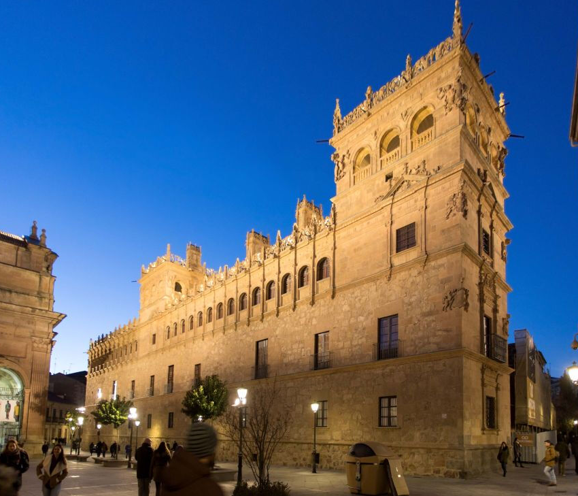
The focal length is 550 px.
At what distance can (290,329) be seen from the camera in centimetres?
3179

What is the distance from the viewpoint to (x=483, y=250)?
2613 cm

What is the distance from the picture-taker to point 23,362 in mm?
33089

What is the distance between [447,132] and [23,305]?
87.8 ft

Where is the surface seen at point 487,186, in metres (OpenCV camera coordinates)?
(9.61, -2.96, 26.59)

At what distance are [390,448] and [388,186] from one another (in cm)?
1242

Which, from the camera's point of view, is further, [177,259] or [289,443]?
[177,259]

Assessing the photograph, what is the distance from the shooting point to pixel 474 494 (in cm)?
1659

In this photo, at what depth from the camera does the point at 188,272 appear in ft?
171

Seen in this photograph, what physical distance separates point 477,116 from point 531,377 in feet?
62.9

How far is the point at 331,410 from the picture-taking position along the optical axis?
27.4 meters

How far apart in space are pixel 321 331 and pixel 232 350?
943 cm

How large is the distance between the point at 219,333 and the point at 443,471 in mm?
20591

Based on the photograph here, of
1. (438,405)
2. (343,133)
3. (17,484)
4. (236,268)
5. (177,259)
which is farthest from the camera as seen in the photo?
(177,259)

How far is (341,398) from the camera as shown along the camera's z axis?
1061 inches

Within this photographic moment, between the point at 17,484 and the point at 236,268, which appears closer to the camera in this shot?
the point at 17,484

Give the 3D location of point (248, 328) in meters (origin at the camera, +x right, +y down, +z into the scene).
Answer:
(-2.63, 5.23, 35.70)

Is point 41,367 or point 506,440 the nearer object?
point 506,440

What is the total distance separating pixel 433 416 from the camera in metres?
22.5

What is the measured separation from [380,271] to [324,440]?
8.92 m

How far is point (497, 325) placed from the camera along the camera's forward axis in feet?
88.1

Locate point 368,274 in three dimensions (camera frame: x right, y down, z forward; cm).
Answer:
(395, 132, 2732)

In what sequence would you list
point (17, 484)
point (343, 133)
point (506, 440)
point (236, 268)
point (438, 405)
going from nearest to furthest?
point (17, 484) → point (438, 405) → point (506, 440) → point (343, 133) → point (236, 268)
